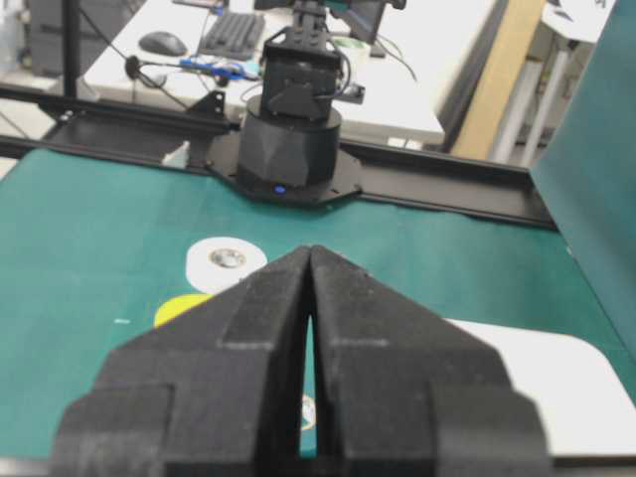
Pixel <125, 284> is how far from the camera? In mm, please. Around 598 mm
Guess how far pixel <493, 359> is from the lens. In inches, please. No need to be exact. Around 3 in
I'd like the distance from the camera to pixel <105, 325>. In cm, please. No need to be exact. Around 55 cm
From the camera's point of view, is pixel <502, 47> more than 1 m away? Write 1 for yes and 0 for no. 1
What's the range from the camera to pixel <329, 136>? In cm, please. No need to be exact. Around 79 cm
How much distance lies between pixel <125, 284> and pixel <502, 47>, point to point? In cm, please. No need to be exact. Around 228 cm
